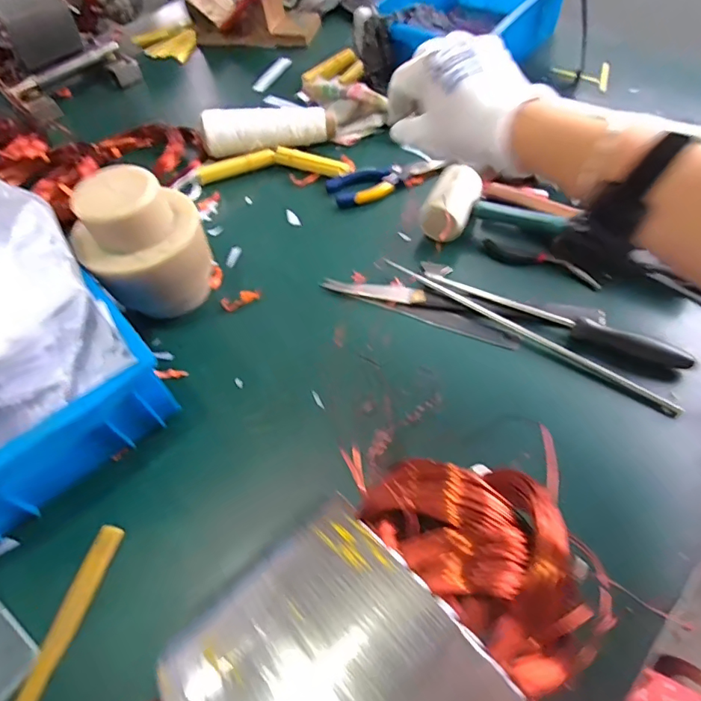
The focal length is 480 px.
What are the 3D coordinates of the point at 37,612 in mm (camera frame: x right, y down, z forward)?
(-227, 191, 354)

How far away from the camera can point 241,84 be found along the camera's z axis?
0.82m

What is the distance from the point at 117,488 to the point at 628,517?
1.400 feet

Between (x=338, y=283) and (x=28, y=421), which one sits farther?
(x=338, y=283)

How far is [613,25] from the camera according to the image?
1.58 metres

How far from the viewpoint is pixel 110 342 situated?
15.75 inches

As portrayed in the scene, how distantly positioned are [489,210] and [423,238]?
0.249 feet

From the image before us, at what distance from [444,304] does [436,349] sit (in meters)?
0.05

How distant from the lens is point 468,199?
0.51m

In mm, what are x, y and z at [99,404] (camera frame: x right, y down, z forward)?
(-188, 41, 369)

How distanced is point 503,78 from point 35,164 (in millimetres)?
616

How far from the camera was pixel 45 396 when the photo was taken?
38.9cm

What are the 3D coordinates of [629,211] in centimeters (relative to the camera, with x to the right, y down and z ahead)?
(17.7, -8.7, 30.1)

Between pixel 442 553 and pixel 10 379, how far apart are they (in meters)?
0.36

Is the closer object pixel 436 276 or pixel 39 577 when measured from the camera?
pixel 39 577

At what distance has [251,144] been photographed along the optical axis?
64.2 centimetres

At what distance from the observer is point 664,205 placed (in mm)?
286

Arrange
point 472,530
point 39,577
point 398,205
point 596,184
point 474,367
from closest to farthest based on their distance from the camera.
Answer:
point 472,530, point 596,184, point 39,577, point 474,367, point 398,205

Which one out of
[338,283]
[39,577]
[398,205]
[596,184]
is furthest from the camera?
[398,205]

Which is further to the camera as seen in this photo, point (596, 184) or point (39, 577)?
point (39, 577)

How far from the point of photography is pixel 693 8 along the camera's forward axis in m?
1.36

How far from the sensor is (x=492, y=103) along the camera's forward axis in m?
0.33

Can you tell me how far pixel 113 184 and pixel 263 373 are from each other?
0.20 metres
